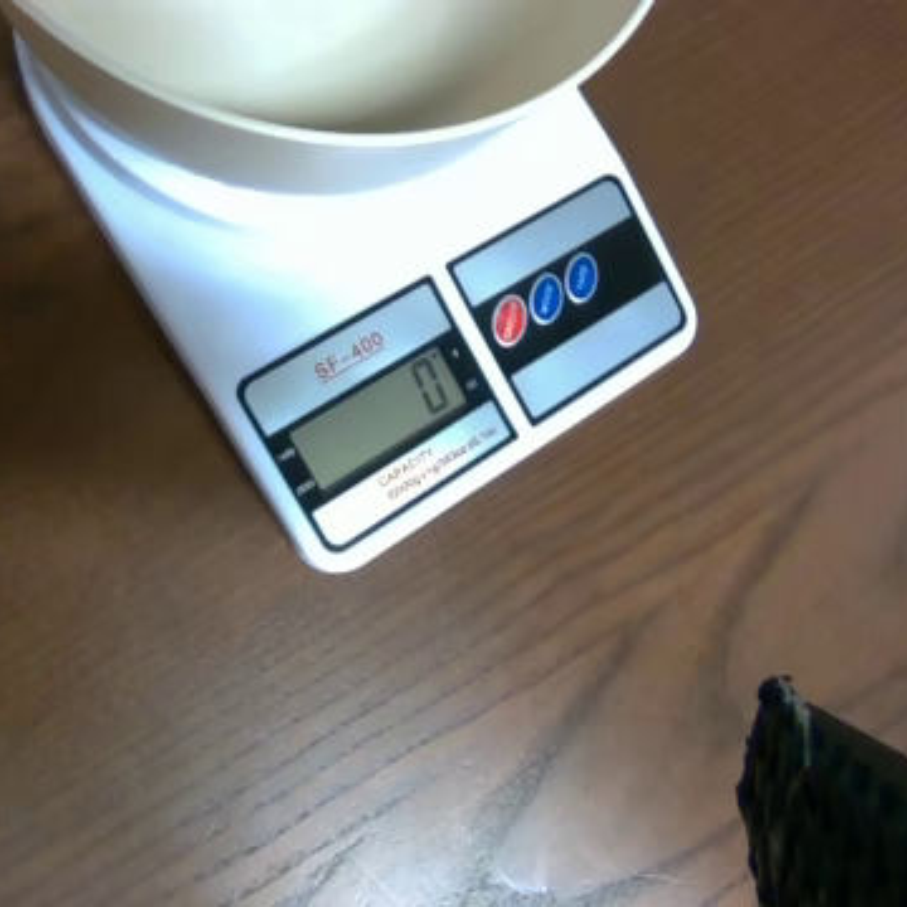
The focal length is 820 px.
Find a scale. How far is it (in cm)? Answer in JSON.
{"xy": [409, 323], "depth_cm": 23.7}
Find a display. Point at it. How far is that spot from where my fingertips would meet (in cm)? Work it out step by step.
Where the fingertips would meet: at (352, 743), depth ≈ 9.5 cm
Display: at (414, 394), depth ≈ 23.7 cm
Ahead = object depth − fingertip depth = 23.7 − 9.5 = 14.2 cm
Right of the fingertips ≈ 1.6 cm
Down from the fingertips ≈ -5.1 cm
Straight-line distance = √(ahead² + right² + down²) = √(14.2² + 1.6² + (-5.1)²) = 15.2 cm
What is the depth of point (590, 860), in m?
0.247
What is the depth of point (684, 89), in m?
0.297
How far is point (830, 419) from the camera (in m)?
0.290
